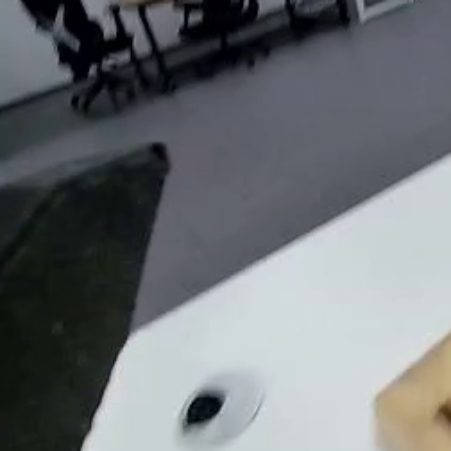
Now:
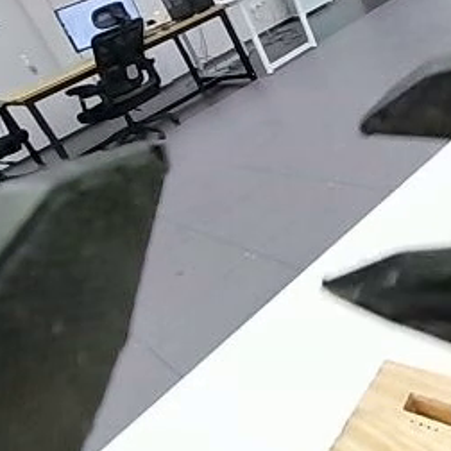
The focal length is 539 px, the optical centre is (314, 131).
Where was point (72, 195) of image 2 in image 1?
on the gripper
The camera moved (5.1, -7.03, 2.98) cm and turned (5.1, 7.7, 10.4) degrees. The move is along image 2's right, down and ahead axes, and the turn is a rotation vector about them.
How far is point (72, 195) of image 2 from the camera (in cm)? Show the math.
Same point in image 1: it moves with the camera, so can't triangulate
Depth ≈ 7.0 cm
